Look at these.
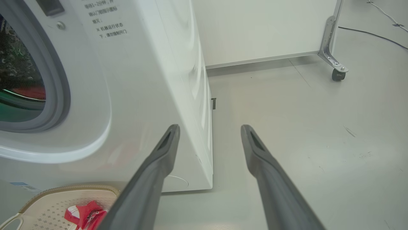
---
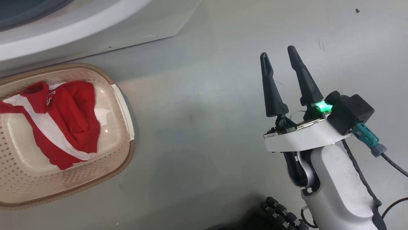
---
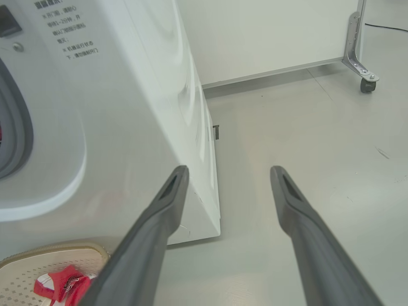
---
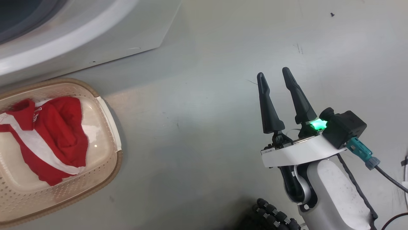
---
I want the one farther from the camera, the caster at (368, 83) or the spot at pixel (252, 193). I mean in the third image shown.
The caster at (368, 83) is the farther one.
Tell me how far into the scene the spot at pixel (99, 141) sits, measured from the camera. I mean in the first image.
The spot at pixel (99, 141) sits about 26.9 cm away.
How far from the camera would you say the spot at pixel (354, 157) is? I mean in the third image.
51.1 cm or so.
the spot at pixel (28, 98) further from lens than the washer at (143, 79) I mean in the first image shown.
yep
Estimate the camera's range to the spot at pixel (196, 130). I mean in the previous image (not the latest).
Roughly 40.7 cm.
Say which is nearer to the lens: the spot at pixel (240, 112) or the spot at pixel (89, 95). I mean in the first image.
Looks like the spot at pixel (89, 95).
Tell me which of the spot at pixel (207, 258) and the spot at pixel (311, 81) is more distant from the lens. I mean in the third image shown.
The spot at pixel (311, 81) is more distant.
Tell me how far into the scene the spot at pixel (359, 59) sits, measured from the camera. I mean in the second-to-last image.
About 76.1 cm.
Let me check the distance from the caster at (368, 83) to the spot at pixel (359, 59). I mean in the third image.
My estimate is 17.8 cm.
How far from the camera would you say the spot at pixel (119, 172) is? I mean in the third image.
27.5 cm from the camera.
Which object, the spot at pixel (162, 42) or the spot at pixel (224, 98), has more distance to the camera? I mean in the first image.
That would be the spot at pixel (224, 98).
